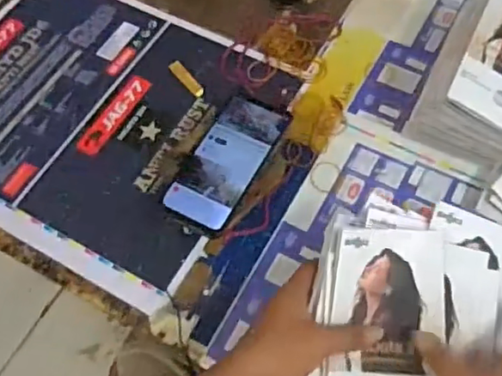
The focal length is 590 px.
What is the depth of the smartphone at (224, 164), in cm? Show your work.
Edges: (262, 105), (187, 222)
Real span across the view ≈ 14.2 cm
Apparent span = √((262 - 187)² + (222 - 105)²) = 139 px
Depth = focal length × real span / apparent span = 590 × 14.2 / 139 = 60.3 cm
